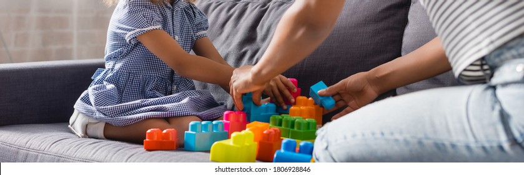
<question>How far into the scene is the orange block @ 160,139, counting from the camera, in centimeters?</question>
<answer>177 centimeters</answer>
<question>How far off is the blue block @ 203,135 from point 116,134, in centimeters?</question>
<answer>26 centimeters</answer>
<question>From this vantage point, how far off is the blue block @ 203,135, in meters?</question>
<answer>1.77 meters</answer>
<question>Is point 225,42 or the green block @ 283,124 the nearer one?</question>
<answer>The green block @ 283,124</answer>
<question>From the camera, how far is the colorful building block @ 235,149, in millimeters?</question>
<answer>1624 millimeters</answer>
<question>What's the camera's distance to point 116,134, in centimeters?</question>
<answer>195 centimeters</answer>
